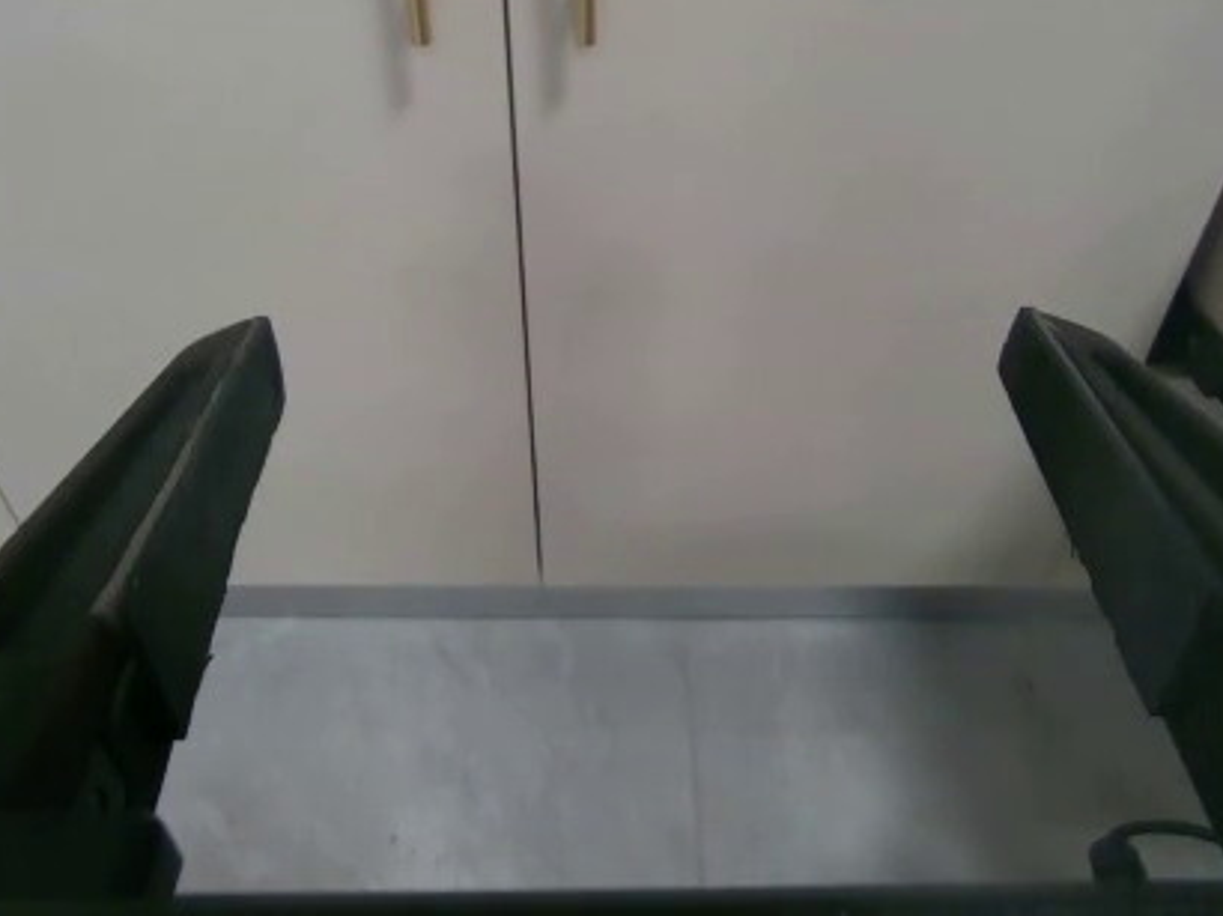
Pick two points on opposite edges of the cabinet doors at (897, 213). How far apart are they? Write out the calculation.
True size ~ 41.8 cm
Edge pixels: (523, 213), (1206, 213)
Size in pixels = 1206 - 523 = 683 px
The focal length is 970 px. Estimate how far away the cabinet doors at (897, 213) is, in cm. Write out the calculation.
Depth = focal length * true size / size in pixels = 970 * 41.8 / 683 = 59.4 cm
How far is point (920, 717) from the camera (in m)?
0.858
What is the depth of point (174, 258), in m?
0.605
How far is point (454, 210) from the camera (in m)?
0.587
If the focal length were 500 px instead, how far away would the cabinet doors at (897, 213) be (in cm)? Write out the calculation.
Depth = focal length * true size / size in pixels = 500 * 41.8 / 683 = 30.6 cm
